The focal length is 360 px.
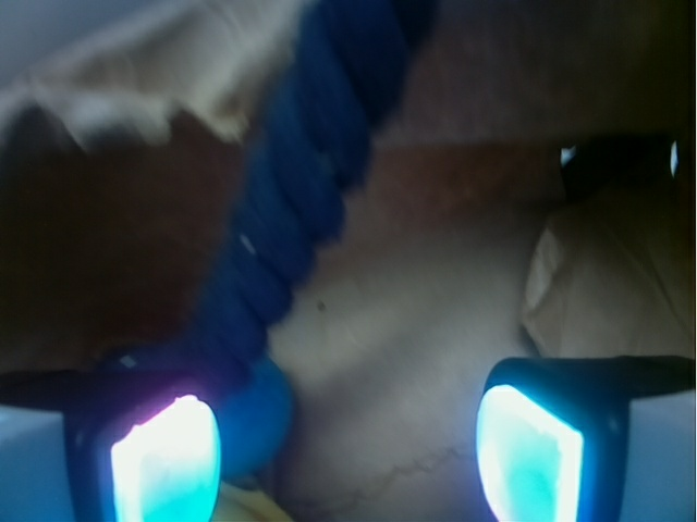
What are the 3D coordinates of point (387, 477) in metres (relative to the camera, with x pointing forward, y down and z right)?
(0.124, 0.075, 0.020)

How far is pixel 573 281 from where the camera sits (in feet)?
0.431

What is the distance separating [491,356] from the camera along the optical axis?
5.32 inches

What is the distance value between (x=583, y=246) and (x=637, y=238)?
0.78 inches

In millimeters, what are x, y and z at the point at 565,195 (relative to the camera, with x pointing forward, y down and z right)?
(148, -30, 100)

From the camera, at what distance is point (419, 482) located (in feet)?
0.399

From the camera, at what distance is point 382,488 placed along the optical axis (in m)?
0.123

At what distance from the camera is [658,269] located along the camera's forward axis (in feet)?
0.403

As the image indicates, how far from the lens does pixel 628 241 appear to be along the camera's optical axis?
13.0 cm

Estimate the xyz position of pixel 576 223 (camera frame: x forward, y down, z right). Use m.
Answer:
(0.142, -0.017, 0.100)

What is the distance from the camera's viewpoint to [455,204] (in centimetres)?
15.6

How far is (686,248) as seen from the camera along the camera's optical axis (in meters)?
0.116

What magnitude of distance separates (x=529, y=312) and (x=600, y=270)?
0.032m

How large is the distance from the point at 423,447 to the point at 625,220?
117 millimetres

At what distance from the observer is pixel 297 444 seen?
13.5 cm

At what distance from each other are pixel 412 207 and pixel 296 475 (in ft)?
0.387
